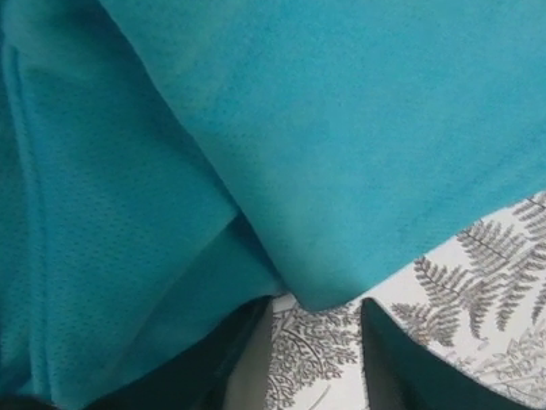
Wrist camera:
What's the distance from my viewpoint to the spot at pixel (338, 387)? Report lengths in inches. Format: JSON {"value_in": 7.5}
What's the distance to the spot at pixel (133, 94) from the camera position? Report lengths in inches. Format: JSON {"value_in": 3.5}
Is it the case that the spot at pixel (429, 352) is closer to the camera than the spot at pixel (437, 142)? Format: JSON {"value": true}
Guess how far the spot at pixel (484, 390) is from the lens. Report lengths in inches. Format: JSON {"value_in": 3.0}
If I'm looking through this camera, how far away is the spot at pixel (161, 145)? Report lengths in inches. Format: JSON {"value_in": 3.7}
